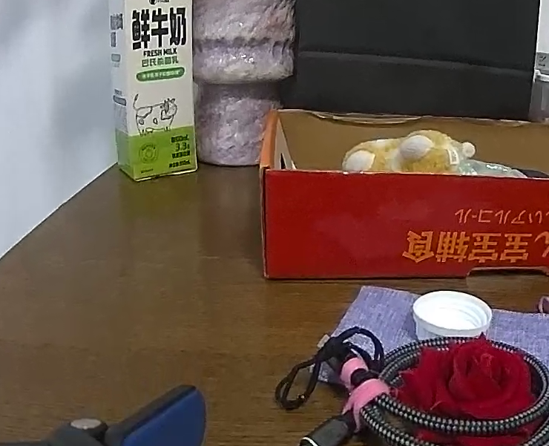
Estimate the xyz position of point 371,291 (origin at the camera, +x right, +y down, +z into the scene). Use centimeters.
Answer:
(5.7, 4.1, 32.4)

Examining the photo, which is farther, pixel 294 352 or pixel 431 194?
pixel 431 194

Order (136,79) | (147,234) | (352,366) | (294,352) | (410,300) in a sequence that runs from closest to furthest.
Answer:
1. (352,366)
2. (294,352)
3. (410,300)
4. (147,234)
5. (136,79)

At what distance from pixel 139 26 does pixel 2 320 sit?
32.7 cm

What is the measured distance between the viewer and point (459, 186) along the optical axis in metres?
0.322

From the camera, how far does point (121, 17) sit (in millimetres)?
516

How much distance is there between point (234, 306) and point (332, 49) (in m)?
0.344

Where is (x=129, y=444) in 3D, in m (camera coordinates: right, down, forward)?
(-0.031, 0.044, 0.106)

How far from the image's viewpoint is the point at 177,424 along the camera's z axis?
0.415 feet

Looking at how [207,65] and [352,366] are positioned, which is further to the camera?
[207,65]

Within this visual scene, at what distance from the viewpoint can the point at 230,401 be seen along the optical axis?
0.243m

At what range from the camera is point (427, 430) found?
19.2 cm

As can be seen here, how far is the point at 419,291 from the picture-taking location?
1.099 feet

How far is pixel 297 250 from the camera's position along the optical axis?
13.48 inches

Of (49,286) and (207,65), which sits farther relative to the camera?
(207,65)

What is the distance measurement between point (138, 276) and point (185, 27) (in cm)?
29.4

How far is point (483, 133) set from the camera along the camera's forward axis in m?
0.535

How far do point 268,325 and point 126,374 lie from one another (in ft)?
0.278

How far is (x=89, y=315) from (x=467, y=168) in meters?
0.282

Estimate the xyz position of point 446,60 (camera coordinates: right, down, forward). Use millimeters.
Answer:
(177, -176, 553)

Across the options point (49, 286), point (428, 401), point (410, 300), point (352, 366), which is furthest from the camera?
point (49, 286)

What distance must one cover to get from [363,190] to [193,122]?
304 millimetres

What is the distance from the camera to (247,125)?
1.976 ft
